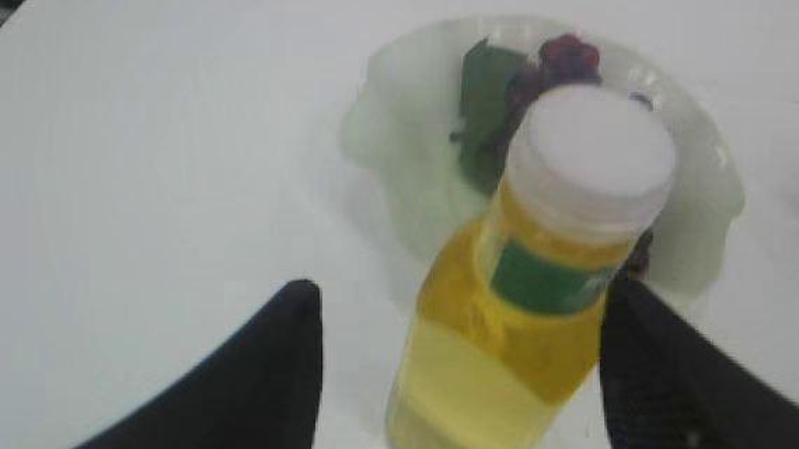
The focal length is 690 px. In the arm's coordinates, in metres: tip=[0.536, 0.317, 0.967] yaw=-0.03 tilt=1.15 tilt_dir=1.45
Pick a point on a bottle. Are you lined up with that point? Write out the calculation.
Bottle: pixel (526, 296)
Going straight down, the gripper lands: below the image
Error right in the image ≈ 0.033 m
Error up in the image ≈ 0.046 m
Image right, in the arm's axes = (cos(yaw), sin(yaw)) = (cos(-0.03), sin(-0.03)) = (1.000, -0.030)
Image up, in the arm's axes = (-sin(yaw), cos(yaw)) = (0.030, 1.000)
Move = error right · image right + error up · image up = 0.033 · (1.000, -0.030) + 0.046 · (0.030, 1.000) = (0.034, 0.045) m
Goal = tip + move = (0.536, 0.317) + (0.034, 0.045) = (0.570, 0.362) m
Length of the move = √(0.034² + 0.045²) = 0.056 m
Lined up (within 0.02 m)? 0.056 ≥ 0.02, so no
